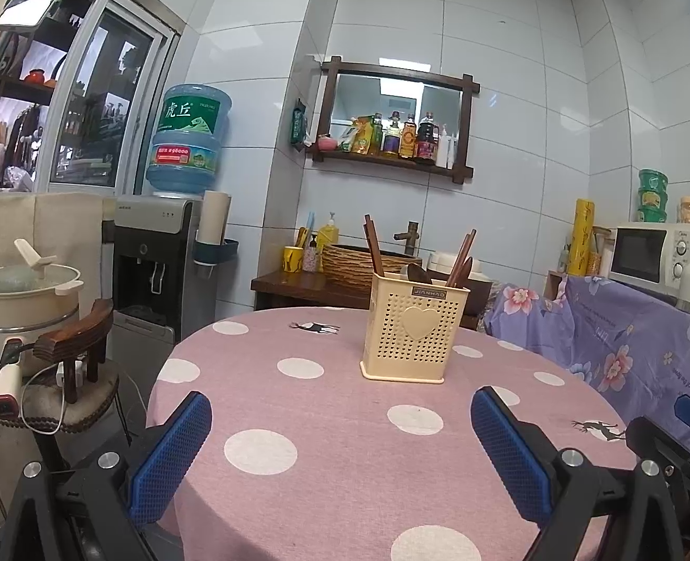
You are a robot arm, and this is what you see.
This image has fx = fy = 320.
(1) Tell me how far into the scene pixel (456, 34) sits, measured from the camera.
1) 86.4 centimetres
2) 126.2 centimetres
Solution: 2
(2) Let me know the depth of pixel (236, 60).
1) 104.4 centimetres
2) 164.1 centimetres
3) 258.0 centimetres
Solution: 1
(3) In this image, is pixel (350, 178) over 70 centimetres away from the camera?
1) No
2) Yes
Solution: 2
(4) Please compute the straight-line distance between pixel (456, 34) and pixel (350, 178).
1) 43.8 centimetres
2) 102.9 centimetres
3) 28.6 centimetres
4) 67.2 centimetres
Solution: 2
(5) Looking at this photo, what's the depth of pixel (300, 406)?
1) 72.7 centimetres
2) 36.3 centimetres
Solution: 2
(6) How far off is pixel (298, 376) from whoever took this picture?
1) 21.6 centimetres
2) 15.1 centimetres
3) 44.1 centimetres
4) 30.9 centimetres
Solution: 3
